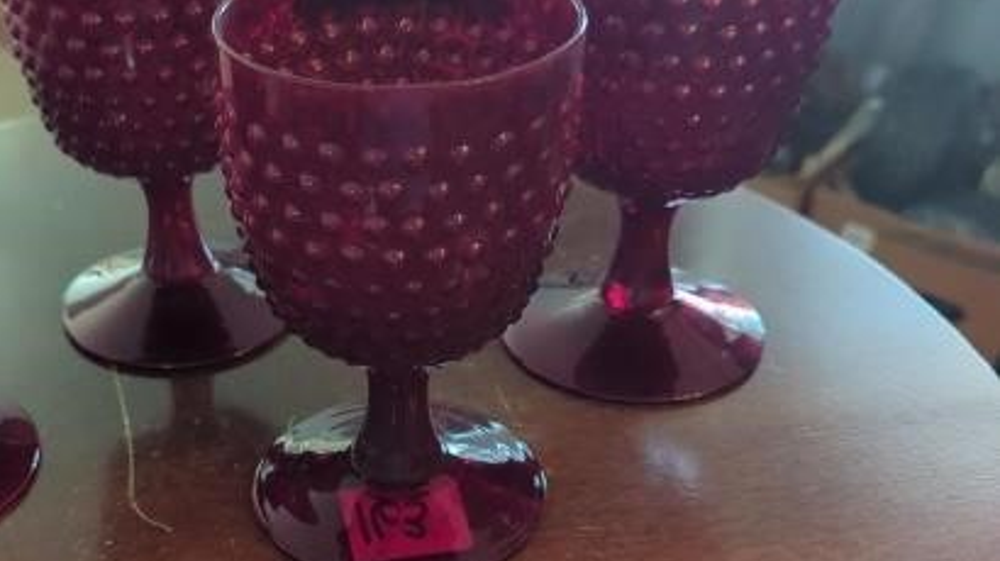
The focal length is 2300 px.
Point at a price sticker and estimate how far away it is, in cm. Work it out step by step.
Location: (403, 523)
Edge pixels: (345, 528), (467, 520)
Span in pixels = √((467 - 345)² + (528 - 520)²) = 122 px
Real span ≈ 3.0 cm
Depth = focal length × real span / span in pixels = 2300 × 3.0 / 122 = 56.6 cm
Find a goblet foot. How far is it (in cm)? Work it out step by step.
Location: (391, 518)
Edge pixels: (252, 501), (542, 501)
Span in pixels = 542 - 252 = 290 px
Real span ≈ 7.2 cm
Depth = focal length × real span / span in pixels = 2300 × 7.2 / 290 = 57.1 cm
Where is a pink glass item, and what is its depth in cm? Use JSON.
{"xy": [398, 235], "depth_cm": 50.2}
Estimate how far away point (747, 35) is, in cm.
56.2
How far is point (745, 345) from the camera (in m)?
0.63
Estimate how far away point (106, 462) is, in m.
0.60
